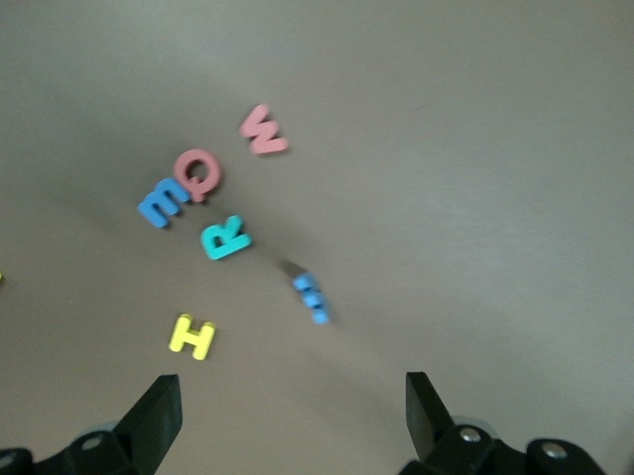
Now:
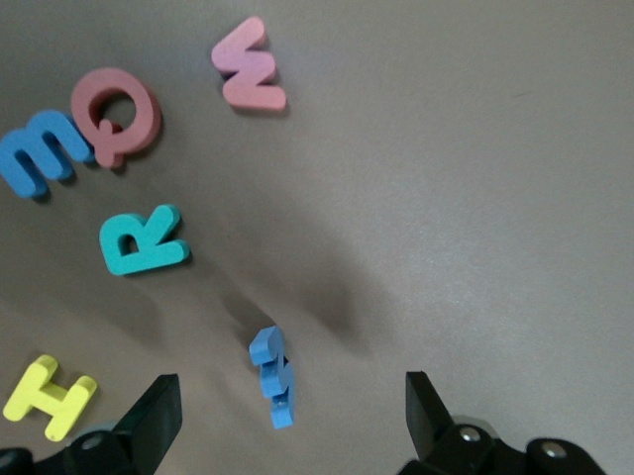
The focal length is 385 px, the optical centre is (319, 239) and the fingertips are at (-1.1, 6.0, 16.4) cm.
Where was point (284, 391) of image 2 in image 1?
[320, 304]
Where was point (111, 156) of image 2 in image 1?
[200, 195]
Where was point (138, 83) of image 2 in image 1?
[207, 153]
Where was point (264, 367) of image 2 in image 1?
[305, 291]
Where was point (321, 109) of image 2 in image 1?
[306, 144]
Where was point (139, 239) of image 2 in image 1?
[223, 237]
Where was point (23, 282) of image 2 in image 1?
[165, 274]
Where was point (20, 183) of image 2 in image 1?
[156, 220]
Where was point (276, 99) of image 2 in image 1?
[281, 145]
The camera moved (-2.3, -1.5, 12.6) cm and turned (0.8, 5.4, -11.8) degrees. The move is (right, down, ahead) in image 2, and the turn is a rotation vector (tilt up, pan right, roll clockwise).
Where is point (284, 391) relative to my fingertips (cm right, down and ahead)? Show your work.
Same point in image 1: (320, 304)
Lens distortion: small
With the camera's turn undone = (320, 304) rotated by (-0.8, -5.4, 11.8) degrees = (270, 305)
Disparity in y = 305 − 391 = -86 px
Pixels from centre = 305 − 239 = 66 px
Depth = (focal length × move down − pixels from centre × move ahead) / disparity = (385 × (-1.5) − 66 × 12.6) / (-86) = (-577.5 − 831.6) / (-86) = -1409.1 / (-86) = 16.4 cm
Right of the camera = (x − centre x) × depth / focal length = (284 − 319) × 16.4 / 385 = -1.5 cm
Down from the camera = (y − centre y) × depth / focal length = (391 − 239) × 16.4 / 385 = 6.5 cm
From the fingertips = (right, down, depth) − fingertips = (-1.5, 6.5, 16.4) − (-1.1, 6.0, 16.4) = (-0.4, 0.5, 0.0) cm
Between the fingers? yes
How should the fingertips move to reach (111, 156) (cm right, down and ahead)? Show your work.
Same point in image 1: (200, 195)
Lens distortion: small
With the camera's turn undone = (200, 195) rotated by (-0.8, -5.4, 11.8) degrees = (171, 171)
Disparity in x = 171 − 111 = 60 px
Pixels from centre = 171 − 319 = -148 px
Depth = (focal length × move right − pixels from centre × move ahead) / disparity = (385 × (-2.3) − (-148) × 12.6) / 60 = (-885.5 − (-1864.8)) / 60 = 979.3 / 60 = 16.3 cm
Right of the camera = (x − centre x) × depth / focal length = (111 − 319) × 16.3 / 385 = -8.8 cm
Down from the camera = (y − centre y) × depth / focal length = (156 − 239) × 16.3 / 385 = -3.5 cm
From the fingertips = (right, down, depth) − fingertips = (-8.8, -3.5, 16.3) − (-1.1, 6.0, 16.4) = (-7.7, -9.5, -0.1) cm
Between the fingers? no
